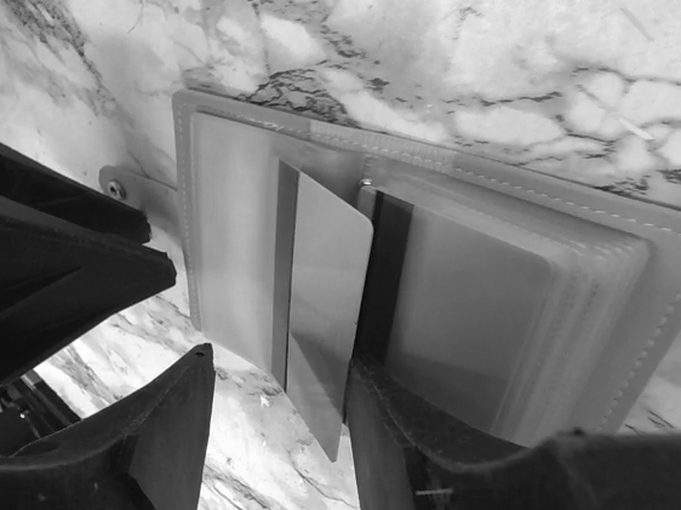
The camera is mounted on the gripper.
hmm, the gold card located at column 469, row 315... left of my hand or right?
right
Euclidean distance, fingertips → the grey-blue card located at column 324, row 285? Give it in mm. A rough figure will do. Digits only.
27
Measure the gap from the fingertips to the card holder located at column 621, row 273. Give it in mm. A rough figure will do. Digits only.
93
